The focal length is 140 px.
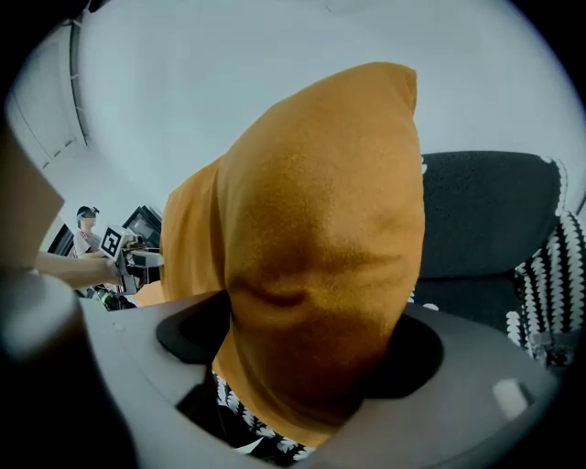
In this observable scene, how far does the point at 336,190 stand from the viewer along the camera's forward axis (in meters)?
0.068

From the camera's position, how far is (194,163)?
421 millimetres

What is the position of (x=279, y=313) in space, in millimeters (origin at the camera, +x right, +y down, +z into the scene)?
(-8, 47, 72)

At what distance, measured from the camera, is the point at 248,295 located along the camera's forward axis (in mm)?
85

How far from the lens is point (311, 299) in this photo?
2.65 inches

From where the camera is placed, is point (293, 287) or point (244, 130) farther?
point (244, 130)

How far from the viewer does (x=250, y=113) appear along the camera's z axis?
0.248m

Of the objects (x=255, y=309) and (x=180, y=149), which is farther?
(x=180, y=149)

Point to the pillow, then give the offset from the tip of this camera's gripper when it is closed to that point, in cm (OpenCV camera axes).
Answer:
(320, 201), offset (2.1, -6.9, -3.8)

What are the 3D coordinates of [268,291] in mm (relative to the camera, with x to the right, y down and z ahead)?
(-15, 36, 79)

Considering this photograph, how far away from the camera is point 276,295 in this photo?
0.250 feet

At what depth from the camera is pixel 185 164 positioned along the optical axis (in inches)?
17.26

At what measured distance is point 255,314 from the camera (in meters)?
0.079

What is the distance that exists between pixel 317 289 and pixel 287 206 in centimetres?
4.6

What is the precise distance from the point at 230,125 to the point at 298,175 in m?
0.361

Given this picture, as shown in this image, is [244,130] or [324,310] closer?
[324,310]

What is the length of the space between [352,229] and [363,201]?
1.7 centimetres
